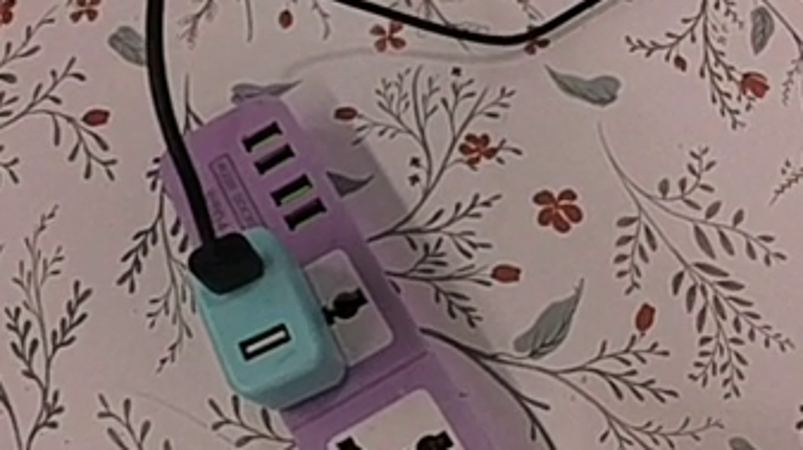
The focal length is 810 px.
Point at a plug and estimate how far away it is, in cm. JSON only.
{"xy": [263, 313], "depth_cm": 19.1}
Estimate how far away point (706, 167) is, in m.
0.284
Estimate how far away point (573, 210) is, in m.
0.280
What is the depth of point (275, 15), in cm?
31.3
